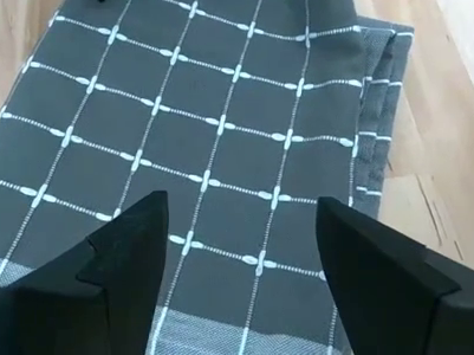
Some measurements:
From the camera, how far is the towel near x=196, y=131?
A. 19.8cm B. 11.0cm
A.
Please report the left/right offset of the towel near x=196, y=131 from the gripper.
Left: 1.7cm
